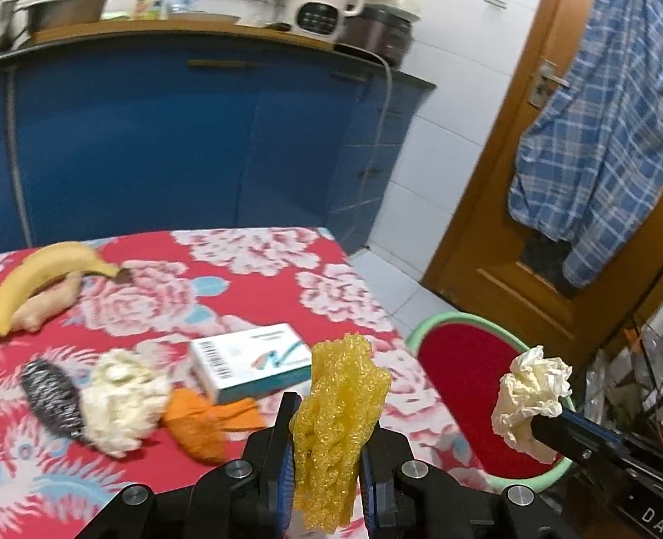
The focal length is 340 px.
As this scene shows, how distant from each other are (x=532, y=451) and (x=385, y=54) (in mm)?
1226

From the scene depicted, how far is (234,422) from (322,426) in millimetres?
156

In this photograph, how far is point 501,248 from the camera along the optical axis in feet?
3.795

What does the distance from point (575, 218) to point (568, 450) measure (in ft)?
3.354

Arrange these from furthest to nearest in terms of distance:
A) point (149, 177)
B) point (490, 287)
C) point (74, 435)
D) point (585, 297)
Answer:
point (490, 287), point (585, 297), point (149, 177), point (74, 435)

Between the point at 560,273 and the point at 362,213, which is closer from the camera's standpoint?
the point at 560,273

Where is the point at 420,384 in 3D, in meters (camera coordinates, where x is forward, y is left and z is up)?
(0.295, -0.082, -0.104)

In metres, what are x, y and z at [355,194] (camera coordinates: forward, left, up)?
(1.184, -0.082, 0.265)

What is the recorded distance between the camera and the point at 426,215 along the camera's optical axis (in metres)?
1.333

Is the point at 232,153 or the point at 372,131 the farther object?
the point at 372,131

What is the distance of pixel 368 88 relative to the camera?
2.904 feet

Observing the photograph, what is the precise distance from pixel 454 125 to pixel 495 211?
349mm

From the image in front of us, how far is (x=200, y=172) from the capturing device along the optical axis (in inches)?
24.76

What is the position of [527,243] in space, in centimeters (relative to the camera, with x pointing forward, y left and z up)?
(108.9, -70.0, 11.2)

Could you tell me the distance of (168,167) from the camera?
561 mm

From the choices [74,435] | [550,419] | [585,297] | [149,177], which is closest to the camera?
[550,419]

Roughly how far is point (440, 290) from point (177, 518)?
4.607ft

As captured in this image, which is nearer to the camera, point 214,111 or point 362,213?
point 214,111

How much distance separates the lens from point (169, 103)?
1.594ft

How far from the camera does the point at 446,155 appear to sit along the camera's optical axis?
1.195 metres

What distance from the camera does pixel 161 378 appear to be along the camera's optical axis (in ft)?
0.643

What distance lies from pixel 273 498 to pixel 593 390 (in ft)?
3.134

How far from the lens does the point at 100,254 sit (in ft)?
1.068
